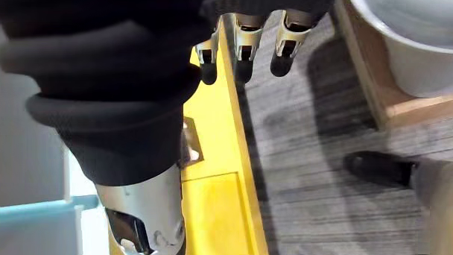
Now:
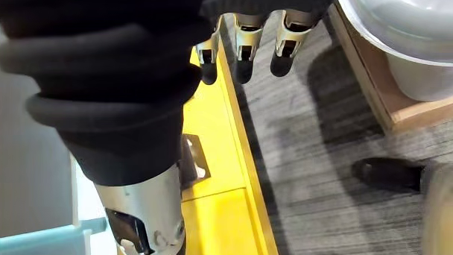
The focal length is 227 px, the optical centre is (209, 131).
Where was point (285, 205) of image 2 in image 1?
[275, 192]
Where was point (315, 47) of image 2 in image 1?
[317, 37]
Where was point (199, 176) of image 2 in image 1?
[192, 158]
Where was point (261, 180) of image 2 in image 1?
[254, 166]
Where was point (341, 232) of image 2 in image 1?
[327, 221]
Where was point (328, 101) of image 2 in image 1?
[327, 92]
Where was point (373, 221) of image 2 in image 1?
[360, 212]
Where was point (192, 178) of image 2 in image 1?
[185, 160]
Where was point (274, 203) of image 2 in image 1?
[265, 190]
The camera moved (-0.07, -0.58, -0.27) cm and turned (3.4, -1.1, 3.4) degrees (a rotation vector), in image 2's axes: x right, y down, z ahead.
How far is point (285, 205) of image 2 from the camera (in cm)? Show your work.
In image 1: (275, 192)
Lens distortion: small
With the camera's turn undone = (275, 192) rotated by (-3.4, 1.1, -3.4) degrees = (285, 203)
Shift in y = 203 - 205 = -2 px, too small to triangulate
Estimated depth ~ 61.4 cm
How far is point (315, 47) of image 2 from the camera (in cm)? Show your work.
In image 1: (317, 37)
Lens distortion: small
With the camera's turn undone = (317, 37) rotated by (-3.4, 1.1, -3.4) degrees = (314, 45)
Shift in y = 45 - 47 = -2 px, too small to triangulate
Estimated depth ~ 63.2 cm
